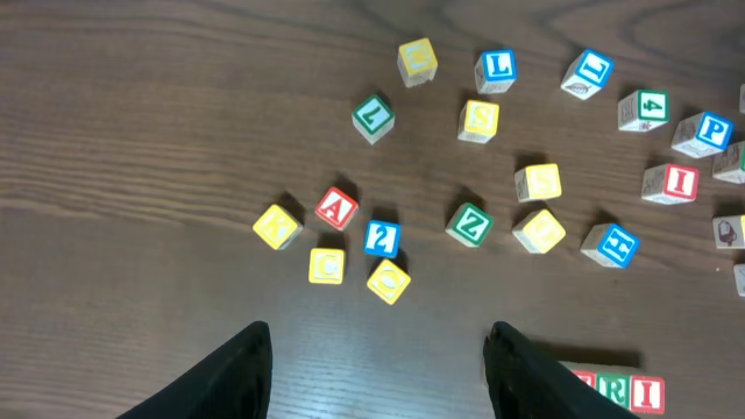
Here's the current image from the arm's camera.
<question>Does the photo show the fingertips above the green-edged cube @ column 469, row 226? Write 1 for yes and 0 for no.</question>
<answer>0.</answer>
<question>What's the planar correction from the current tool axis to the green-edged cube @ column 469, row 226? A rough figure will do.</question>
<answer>In the tool frame, pointing the fingers straight at the green-edged cube @ column 469, row 226 calls for a shift of 9 centimeters to the right and 9 centimeters down.</answer>
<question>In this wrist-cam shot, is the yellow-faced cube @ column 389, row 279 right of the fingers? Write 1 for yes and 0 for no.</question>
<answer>1</answer>
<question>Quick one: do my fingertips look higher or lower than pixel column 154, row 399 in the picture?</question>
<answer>In the picture, the fingertips appear higher than pixel column 154, row 399.</answer>
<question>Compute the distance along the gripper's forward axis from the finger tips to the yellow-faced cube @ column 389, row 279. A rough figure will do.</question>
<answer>20 centimeters along the approach axis.</answer>
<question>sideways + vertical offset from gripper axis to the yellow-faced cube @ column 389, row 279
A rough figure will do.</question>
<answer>Shift 1 centimeter to the right and 13 centimeters down.</answer>
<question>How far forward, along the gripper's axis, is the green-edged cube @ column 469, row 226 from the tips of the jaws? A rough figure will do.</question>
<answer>Still 23 centimeters.</answer>
